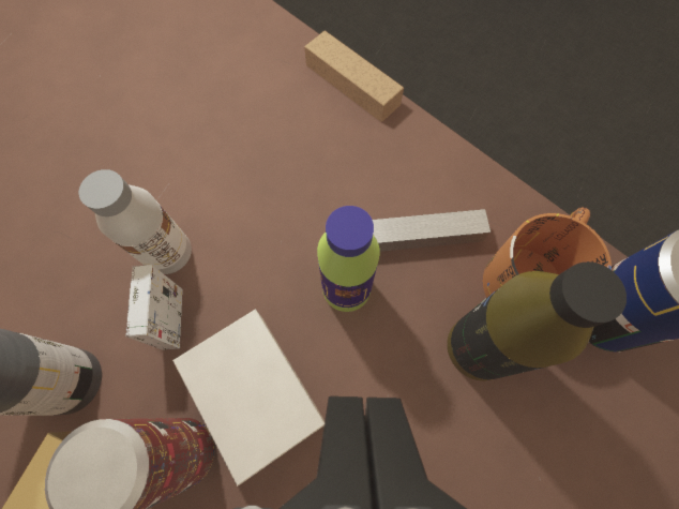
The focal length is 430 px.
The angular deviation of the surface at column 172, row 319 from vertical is 0 deg.
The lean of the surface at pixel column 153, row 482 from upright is 0 deg.
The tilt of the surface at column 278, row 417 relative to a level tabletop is 0 deg.
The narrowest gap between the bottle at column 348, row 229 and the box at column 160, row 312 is 13 cm.
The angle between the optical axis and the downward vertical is 21 deg.
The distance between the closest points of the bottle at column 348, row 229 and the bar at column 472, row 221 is 1 cm.
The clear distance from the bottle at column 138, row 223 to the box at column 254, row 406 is 8 cm.
